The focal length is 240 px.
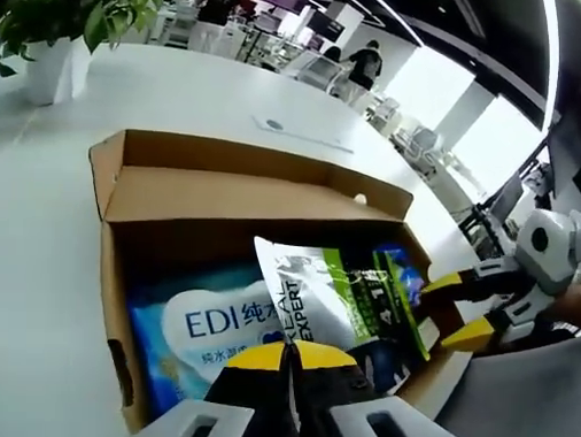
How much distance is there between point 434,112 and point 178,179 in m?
5.601

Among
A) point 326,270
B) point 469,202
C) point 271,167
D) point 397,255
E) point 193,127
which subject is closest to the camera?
point 326,270

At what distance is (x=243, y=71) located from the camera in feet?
2.448

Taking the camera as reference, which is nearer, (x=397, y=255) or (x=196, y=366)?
(x=196, y=366)

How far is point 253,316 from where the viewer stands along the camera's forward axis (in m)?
0.163

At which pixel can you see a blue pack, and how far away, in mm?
(209, 329), 145 mm

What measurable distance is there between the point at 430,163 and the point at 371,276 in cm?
437.1

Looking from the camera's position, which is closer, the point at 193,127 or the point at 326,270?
the point at 326,270

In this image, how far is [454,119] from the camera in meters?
3.906

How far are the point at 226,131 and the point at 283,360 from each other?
1.270 ft

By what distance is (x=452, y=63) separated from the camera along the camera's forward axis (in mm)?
3660

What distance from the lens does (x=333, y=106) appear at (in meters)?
0.952

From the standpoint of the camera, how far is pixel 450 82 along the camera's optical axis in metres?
3.808

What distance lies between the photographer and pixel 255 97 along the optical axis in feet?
1.923

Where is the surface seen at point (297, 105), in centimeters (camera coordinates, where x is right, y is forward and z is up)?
(2.3, 70.3, 35.5)

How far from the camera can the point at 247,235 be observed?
0.161 m

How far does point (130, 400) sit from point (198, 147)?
0.822 ft

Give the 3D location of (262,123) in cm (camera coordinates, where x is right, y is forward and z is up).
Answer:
(-5.9, 48.0, 19.9)
